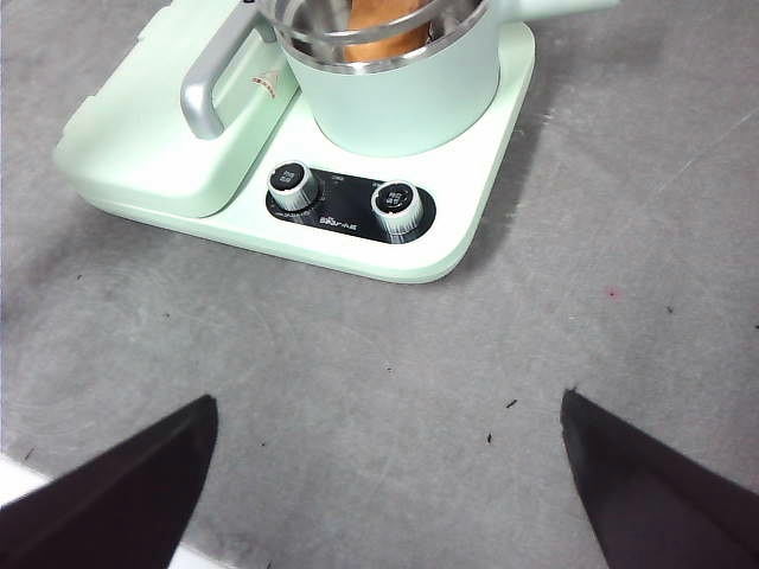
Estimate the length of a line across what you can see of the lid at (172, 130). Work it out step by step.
Actual size ≈ 17.7 cm
Endpoints: (115, 201), (253, 32)
Size in the image = sqrt((253 - 115)^2 + (201 - 32)^2) = 218 px
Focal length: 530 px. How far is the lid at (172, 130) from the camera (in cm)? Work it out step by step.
Distance = focal length * actual size / size in the image = 530 * 17.7 / 218 = 43.0 cm
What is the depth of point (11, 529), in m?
0.071
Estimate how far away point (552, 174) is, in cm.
43.6
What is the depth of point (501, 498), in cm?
32.8
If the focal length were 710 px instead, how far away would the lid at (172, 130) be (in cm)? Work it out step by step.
Distance = focal length * actual size / size in the image = 710 * 17.7 / 218 = 57.6 cm
